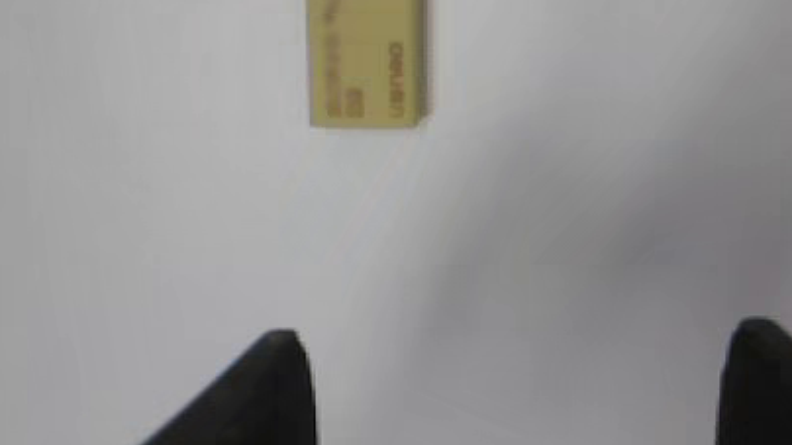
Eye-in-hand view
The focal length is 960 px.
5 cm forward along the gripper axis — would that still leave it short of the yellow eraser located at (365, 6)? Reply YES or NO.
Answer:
YES
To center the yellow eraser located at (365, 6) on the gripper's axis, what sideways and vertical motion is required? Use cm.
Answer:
2.8 cm to the left / 3.0 cm up
